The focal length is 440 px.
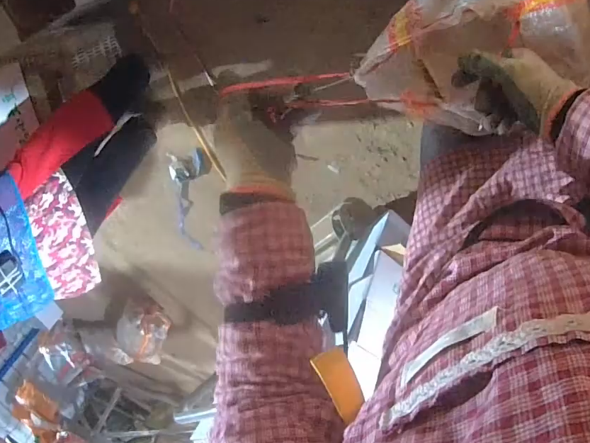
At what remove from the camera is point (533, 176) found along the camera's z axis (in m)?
0.51

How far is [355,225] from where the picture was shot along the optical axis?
119.0 centimetres

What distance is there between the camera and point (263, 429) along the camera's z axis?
12.35 inches

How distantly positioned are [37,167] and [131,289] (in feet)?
4.86

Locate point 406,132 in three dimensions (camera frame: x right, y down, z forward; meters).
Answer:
(0.315, -0.250, 1.187)

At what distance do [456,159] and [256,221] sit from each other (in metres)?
0.37

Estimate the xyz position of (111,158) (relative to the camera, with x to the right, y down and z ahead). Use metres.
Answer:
(-0.598, -0.195, 1.312)

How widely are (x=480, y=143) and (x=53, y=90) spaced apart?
1.25 meters

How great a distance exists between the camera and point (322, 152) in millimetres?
1322

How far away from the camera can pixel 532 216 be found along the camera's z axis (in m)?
0.35

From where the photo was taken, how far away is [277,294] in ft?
1.27

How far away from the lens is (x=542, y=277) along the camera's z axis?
0.734 feet

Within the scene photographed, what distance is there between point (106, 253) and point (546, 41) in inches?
89.05

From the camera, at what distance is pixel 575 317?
6.59 inches

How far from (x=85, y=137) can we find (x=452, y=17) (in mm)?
1012

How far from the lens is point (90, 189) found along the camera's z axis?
1223mm

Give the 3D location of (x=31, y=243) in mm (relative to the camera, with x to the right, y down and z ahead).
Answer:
(-624, 58, 890)

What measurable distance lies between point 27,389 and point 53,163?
2557 mm
